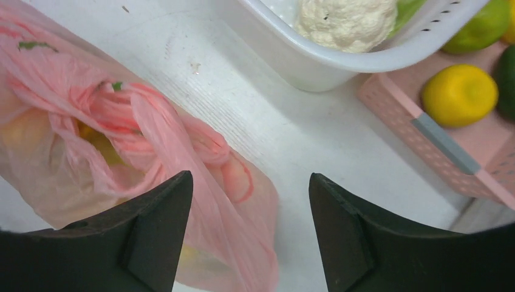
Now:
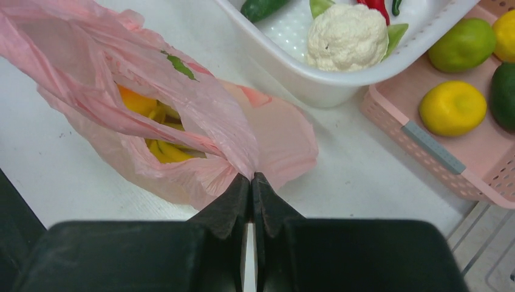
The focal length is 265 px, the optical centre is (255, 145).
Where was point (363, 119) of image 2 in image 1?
[359, 105]
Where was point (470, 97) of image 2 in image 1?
[481, 84]
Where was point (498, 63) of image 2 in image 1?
[503, 45]
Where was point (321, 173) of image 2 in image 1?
[312, 169]
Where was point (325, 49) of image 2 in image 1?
[323, 20]
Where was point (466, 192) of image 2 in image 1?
[468, 189]
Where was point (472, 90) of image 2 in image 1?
[483, 77]
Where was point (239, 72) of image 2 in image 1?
[213, 45]
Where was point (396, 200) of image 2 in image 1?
[393, 197]
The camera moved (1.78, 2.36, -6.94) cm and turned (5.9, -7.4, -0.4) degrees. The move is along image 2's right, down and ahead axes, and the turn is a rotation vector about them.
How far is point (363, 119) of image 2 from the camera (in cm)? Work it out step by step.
Same point in image 1: (359, 105)
Lens distortion: small
Without the rotation = (359, 105) rotated by (-5.9, 7.4, 0.4) degrees = (400, 132)
Parallax in x = 400 - 363 = 37 px
Pixels from centre = 400 - 255 = 145 px
Depth = (focal length × move right - pixels from centre × move ahead) / parallax = (265 × 1.78 - 145 × (-6.94)) / 37 = (471.7 - (-1006.3)) / 37 = 1478 / 37 = 39.9 cm
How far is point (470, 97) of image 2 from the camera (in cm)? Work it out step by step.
Same point in image 1: (481, 84)
Lens distortion: small
Without the rotation = (481, 84) rotated by (-5.9, 7.4, 0.4) degrees = (543, 108)
Parallax in x = 543 - 470 = 73 px
Pixels from centre = 543 - 255 = 288 px
Depth = (focal length × move right - pixels from centre × move ahead) / parallax = (265 × 1.78 - 288 × (-6.94)) / 73 = (471.7 - (-1998.72)) / 73 = 2470.42 / 73 = 33.8 cm
